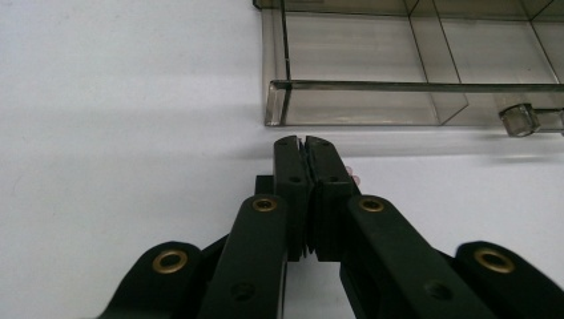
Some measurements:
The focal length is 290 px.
the surface at 330,298 to the surface at 57,263 straight line: 89 millimeters
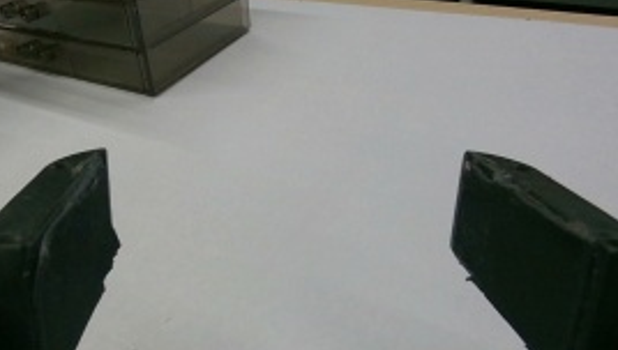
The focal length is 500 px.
the surface at 201,242 to the surface at 374,17 straight line: 302 millimeters
